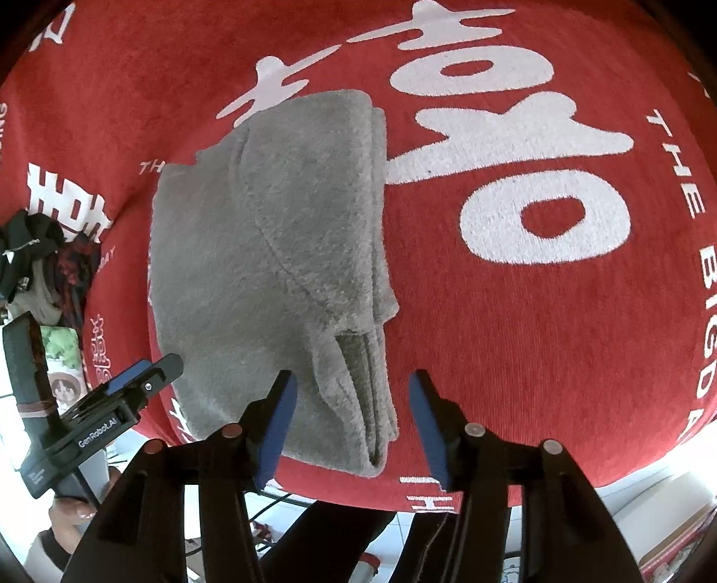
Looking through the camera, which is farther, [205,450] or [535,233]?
[535,233]

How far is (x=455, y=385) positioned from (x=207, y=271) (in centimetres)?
18.9

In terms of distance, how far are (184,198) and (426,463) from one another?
30.1 cm

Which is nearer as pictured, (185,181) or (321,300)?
(321,300)

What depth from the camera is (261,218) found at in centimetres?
16.4

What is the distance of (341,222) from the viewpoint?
0.146 meters

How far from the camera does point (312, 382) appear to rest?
0.154 metres

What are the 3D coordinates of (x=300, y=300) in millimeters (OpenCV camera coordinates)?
(-32, 5, 152)

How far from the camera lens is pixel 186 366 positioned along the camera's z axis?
0.650ft

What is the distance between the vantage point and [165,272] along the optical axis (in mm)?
201

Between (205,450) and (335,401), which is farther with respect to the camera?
(335,401)

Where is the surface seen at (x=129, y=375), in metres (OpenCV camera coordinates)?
(-0.238, 0.084, 0.207)

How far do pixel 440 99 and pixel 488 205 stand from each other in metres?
0.097

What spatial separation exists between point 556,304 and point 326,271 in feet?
0.452

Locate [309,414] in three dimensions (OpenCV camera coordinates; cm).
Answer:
(-3.0, 7.5, 15.8)

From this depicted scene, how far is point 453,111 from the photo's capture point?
0.542ft

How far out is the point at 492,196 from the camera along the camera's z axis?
0.154m

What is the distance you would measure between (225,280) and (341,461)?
0.142 metres

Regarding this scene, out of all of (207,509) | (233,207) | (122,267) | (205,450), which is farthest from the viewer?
(122,267)

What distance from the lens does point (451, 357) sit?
162 millimetres

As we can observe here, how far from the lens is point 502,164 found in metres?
0.151

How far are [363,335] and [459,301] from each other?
6.2 centimetres

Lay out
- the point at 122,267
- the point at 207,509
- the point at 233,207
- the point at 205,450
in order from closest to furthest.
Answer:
the point at 207,509, the point at 205,450, the point at 233,207, the point at 122,267
